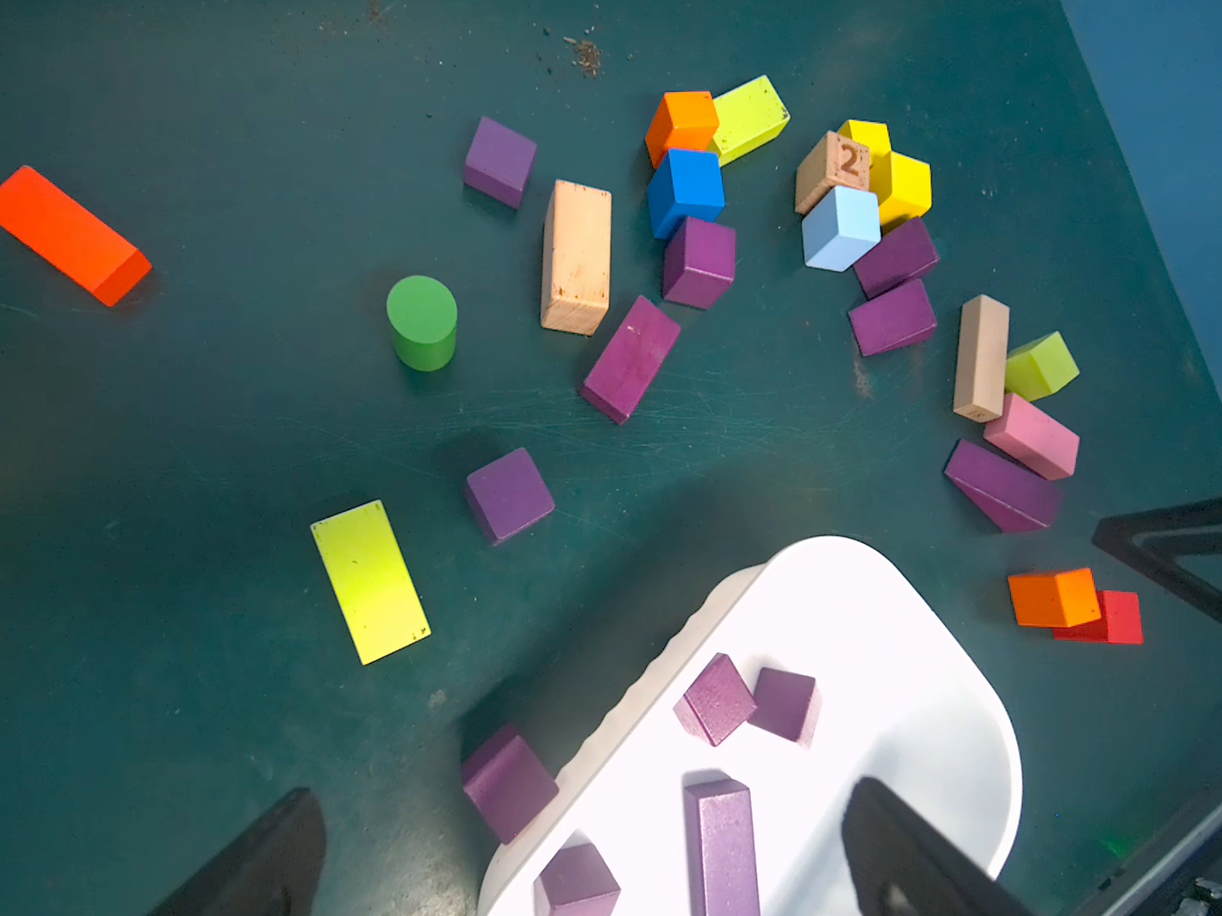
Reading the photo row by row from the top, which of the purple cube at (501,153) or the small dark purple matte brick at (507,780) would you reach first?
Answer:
the purple cube
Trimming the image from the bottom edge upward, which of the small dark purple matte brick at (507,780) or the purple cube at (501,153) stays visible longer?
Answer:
the purple cube
